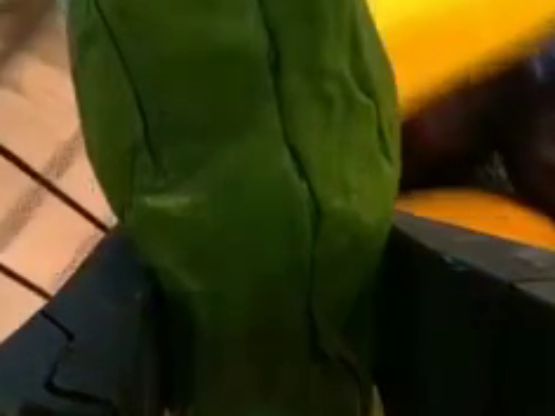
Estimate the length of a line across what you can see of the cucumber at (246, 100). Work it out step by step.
Real size: about 3.5 cm
Edges: (83, 127), (391, 78)
Size in the image = sqrt((391 - 83)^2 + (127 - 78)^2) = 312 px
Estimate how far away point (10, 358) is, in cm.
6.5
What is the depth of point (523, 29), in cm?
17.6
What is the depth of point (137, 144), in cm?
8.3
